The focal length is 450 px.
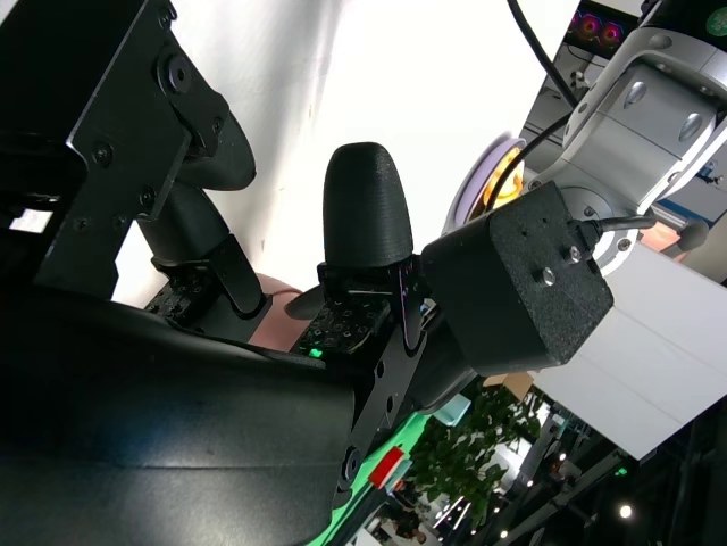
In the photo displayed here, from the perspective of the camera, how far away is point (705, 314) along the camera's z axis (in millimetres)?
1919

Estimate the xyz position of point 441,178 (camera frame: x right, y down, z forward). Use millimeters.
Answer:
(108, -141, 646)

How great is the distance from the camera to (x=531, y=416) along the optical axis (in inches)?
173.19

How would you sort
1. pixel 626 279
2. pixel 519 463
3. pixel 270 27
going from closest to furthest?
pixel 270 27
pixel 626 279
pixel 519 463

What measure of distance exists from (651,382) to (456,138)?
6.918ft

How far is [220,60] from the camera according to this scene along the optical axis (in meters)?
0.241

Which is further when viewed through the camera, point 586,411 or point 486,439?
point 486,439

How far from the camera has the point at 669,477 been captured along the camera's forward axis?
3.913m

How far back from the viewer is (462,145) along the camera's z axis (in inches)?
25.49

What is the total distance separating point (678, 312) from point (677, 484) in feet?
8.851

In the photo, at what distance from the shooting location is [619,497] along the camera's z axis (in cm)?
434.2

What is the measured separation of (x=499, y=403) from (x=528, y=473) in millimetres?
1350

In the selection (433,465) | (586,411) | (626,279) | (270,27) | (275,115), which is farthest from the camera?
(433,465)

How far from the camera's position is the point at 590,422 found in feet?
7.954

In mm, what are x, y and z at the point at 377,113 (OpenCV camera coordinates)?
(10, -150, 411)

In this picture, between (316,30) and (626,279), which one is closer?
(316,30)

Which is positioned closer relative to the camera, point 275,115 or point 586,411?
point 275,115

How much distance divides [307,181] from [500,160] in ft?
1.362

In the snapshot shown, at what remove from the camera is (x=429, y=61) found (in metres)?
0.438

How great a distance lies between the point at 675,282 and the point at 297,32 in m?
2.223

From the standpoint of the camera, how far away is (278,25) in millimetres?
261

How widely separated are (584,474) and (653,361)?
319.5 centimetres

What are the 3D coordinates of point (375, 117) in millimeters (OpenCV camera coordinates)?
(8, -146, 413)
